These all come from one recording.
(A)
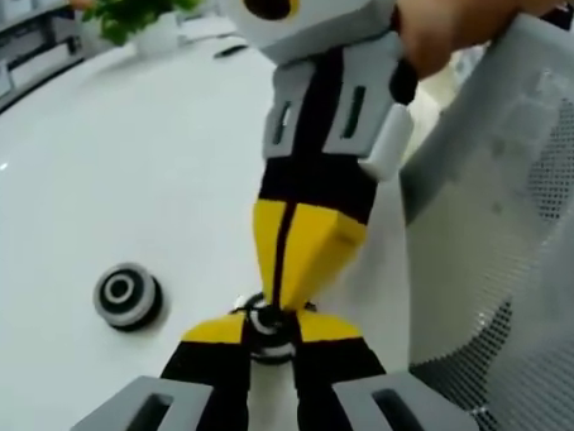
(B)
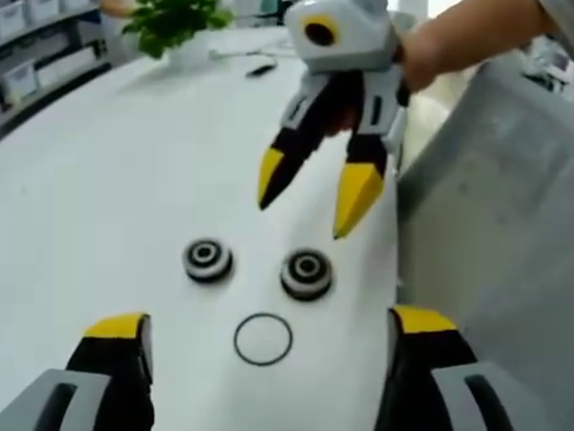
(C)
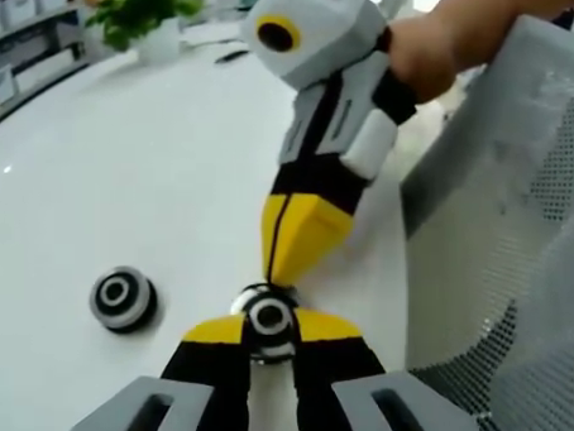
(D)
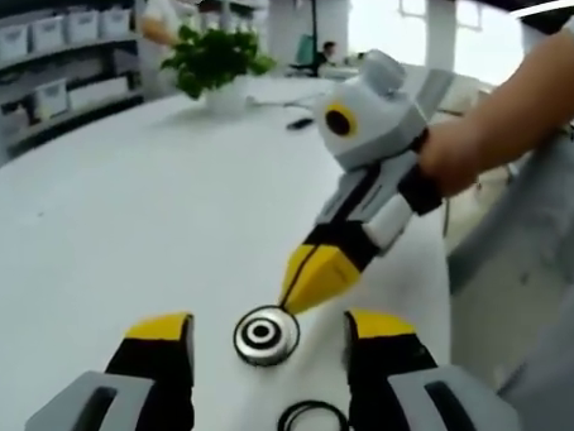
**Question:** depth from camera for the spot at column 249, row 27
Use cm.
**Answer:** 339.5 cm

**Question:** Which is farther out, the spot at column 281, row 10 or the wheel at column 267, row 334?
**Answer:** the spot at column 281, row 10

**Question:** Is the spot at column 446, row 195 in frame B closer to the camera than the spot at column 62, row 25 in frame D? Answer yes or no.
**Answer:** yes

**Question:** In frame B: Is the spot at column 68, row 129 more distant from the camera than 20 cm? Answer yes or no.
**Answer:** yes

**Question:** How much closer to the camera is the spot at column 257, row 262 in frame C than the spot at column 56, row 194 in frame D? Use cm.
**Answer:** 20.7 cm

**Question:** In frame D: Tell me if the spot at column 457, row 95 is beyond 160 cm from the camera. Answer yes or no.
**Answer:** yes

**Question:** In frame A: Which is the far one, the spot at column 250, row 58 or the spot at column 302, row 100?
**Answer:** the spot at column 250, row 58

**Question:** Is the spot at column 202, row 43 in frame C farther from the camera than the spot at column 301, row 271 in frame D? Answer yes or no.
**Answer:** yes

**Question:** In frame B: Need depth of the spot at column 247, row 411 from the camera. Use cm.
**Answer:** 14.9 cm

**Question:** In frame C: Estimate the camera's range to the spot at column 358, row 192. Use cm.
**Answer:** 12.4 cm

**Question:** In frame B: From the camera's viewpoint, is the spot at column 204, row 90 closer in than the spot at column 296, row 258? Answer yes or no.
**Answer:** no

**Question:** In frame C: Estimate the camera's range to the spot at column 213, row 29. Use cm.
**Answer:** 109.9 cm

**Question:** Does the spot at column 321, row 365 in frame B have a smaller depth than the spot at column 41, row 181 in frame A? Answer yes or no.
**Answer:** yes

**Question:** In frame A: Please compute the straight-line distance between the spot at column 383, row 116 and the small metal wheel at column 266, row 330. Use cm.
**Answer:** 10.8 cm

